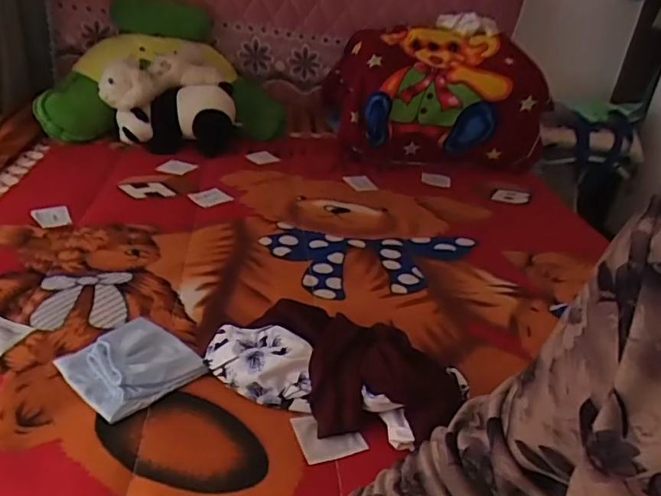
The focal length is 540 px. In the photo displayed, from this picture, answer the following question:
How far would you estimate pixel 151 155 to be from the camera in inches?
53.97

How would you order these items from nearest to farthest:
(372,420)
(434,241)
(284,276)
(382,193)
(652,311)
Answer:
(652,311), (372,420), (284,276), (434,241), (382,193)

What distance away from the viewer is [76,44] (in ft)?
4.900

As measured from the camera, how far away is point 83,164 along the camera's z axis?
4.117 ft

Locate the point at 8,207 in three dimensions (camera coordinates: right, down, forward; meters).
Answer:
(-0.633, -0.079, 1.052)

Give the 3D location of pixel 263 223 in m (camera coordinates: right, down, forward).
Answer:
(-0.142, -0.053, 1.141)

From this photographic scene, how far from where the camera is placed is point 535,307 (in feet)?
3.159

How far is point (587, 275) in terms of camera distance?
42.20 inches

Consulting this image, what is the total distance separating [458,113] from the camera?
1460mm

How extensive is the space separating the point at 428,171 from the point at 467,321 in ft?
2.231

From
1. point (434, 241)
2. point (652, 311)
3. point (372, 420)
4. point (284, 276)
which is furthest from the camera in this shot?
point (434, 241)

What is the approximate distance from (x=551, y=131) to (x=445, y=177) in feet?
1.661

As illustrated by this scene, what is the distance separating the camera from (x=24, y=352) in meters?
0.738

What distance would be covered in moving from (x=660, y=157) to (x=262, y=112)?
1262 millimetres

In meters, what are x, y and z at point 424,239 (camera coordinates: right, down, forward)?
(0.205, -0.018, 1.174)

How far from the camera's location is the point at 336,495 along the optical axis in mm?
605

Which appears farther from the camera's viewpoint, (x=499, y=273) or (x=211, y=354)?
(x=499, y=273)

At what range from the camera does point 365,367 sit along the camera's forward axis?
0.680 metres

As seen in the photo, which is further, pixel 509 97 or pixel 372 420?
pixel 509 97

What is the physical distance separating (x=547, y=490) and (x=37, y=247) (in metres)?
0.937

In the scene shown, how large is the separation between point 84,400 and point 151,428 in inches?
3.87

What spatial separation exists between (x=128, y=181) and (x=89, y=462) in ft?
2.400

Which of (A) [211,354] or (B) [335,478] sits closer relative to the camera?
(B) [335,478]
